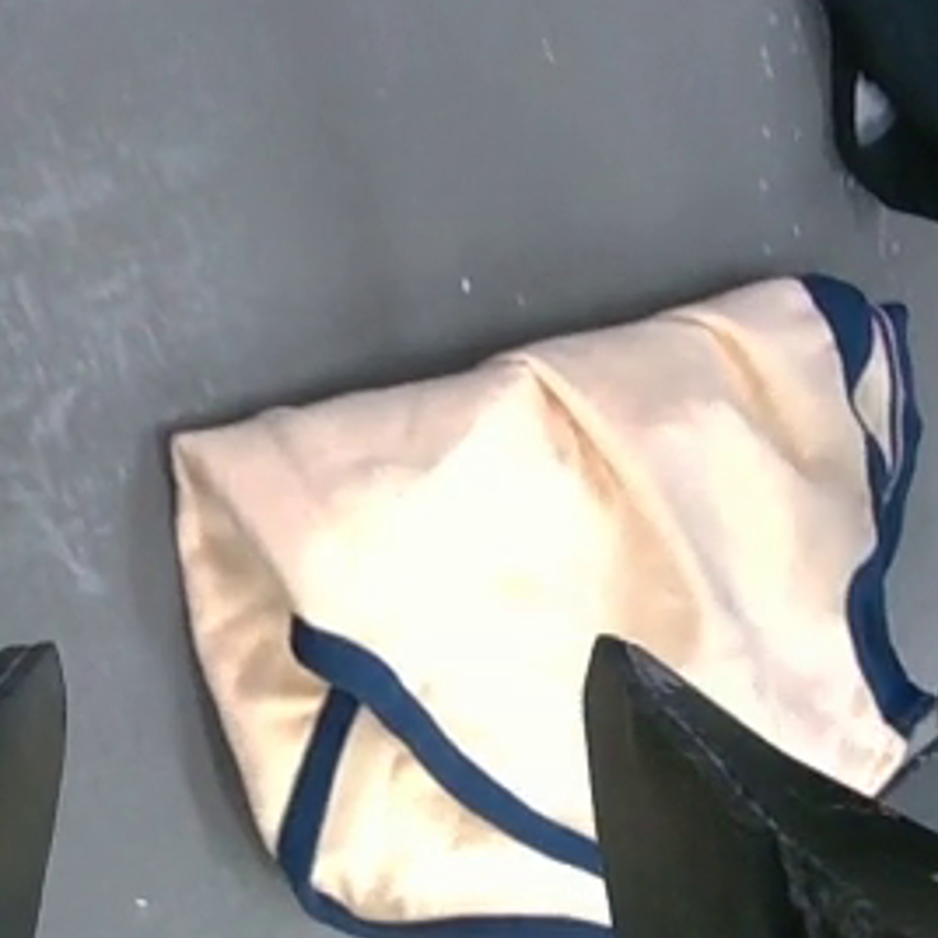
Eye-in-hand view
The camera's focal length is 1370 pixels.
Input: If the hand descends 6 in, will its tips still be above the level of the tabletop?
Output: no
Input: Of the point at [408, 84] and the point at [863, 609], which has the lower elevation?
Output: the point at [408, 84]
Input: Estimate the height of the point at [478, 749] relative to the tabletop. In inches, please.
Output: 0.8 in
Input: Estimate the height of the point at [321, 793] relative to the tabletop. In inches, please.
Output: 0.6 in
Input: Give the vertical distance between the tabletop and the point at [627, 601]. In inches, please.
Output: 0.8 in
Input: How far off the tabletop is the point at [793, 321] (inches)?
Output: 0.9 in
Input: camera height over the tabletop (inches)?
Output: 8.8 in
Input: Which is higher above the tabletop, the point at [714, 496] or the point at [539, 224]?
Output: the point at [714, 496]
